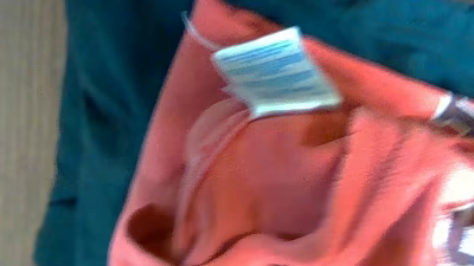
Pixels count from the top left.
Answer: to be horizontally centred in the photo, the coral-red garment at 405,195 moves left.
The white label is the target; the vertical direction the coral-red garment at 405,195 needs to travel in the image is up.
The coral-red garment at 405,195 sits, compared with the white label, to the right in the photo.
